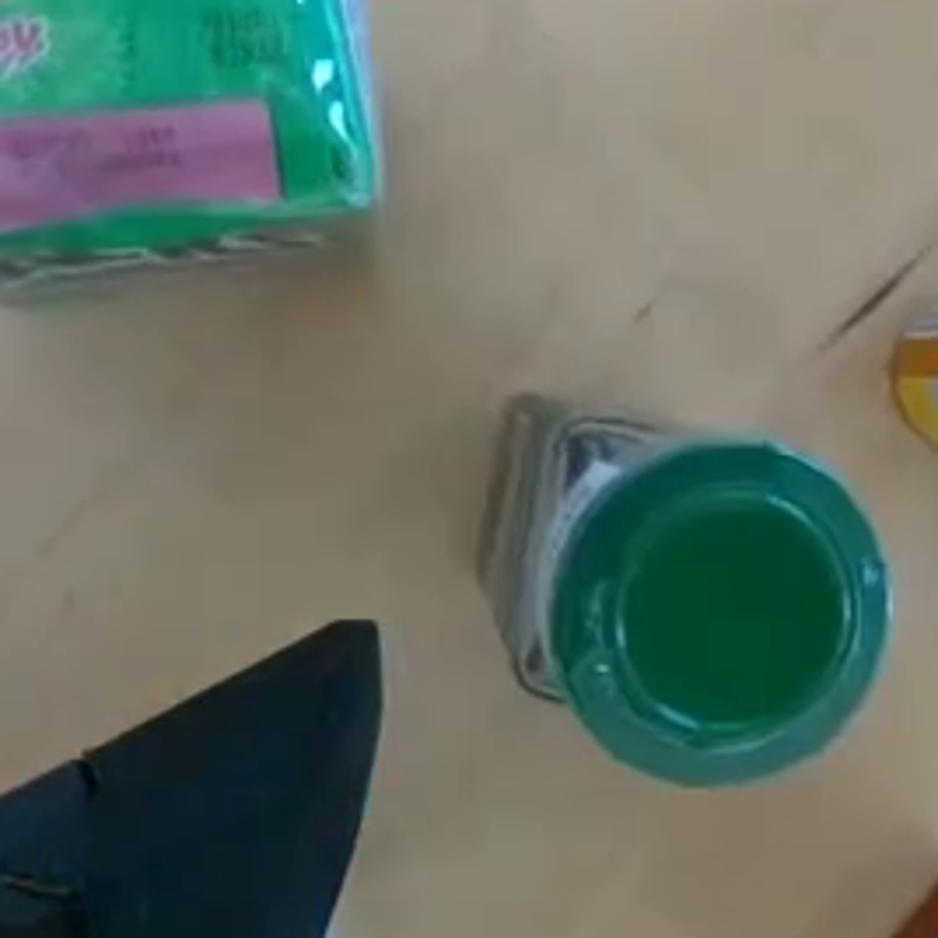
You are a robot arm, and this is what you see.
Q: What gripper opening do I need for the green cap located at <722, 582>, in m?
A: 0.043 metres
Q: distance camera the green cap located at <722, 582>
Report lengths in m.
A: 0.136 metres
